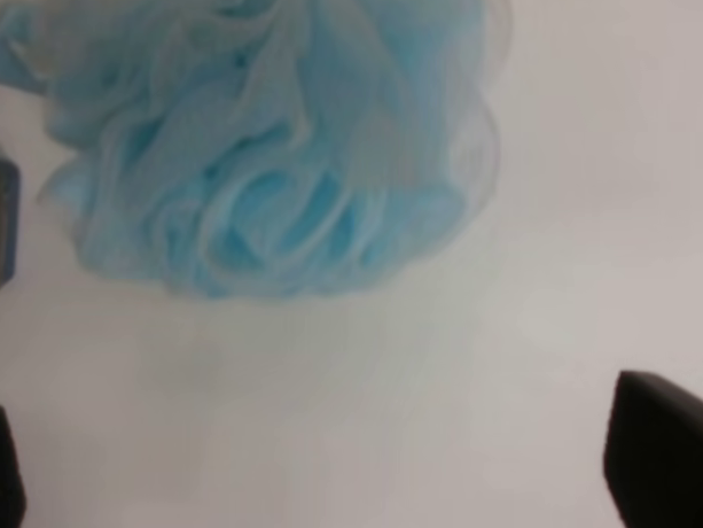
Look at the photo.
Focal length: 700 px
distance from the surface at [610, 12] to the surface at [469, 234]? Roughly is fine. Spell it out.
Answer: ten centimetres
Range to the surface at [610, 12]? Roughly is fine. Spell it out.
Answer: twenty-six centimetres
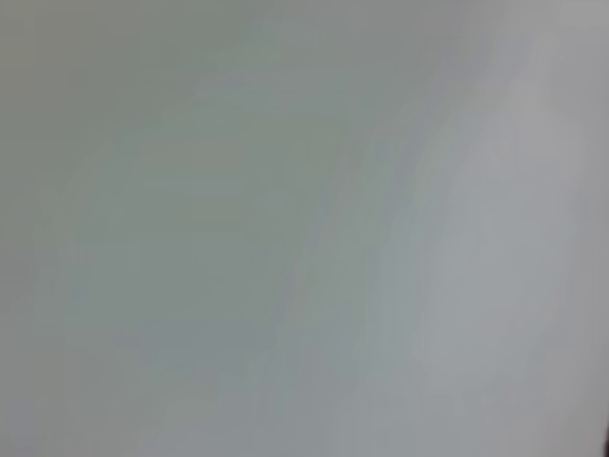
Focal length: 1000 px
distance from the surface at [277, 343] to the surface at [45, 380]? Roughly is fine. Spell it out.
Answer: nine centimetres
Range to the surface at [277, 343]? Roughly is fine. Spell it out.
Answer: forty centimetres
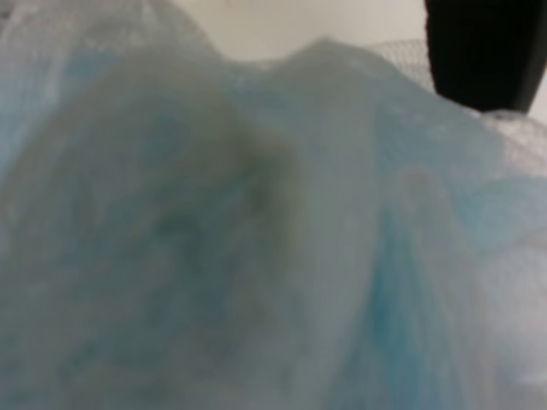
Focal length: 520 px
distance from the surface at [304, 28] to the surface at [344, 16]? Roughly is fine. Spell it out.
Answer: four centimetres
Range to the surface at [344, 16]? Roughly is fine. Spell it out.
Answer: forty-four centimetres
